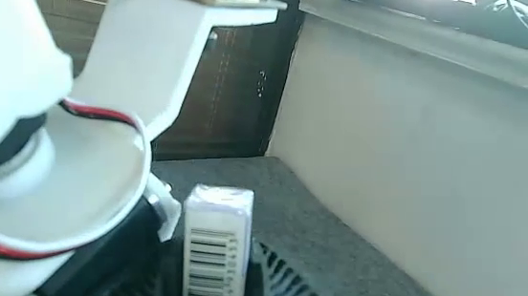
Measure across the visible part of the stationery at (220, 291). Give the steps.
Actual span: about 1.6 cm
Opposite edges: (182, 289), (243, 293)
Span in the image = sqrt((243 - 182)^2 + (293 - 289)^2) = 61 px
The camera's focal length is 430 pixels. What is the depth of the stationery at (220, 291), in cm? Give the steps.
Distance from the camera = focal length * actual span / span in the image = 430 * 1.6 / 61 = 11.3 cm
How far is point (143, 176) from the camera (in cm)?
11.4
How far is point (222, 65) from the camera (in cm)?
66.6
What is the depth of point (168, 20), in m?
0.119
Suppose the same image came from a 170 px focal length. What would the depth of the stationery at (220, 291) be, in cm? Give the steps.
Distance from the camera = focal length * actual span / span in the image = 170 * 1.6 / 61 = 4.5 cm
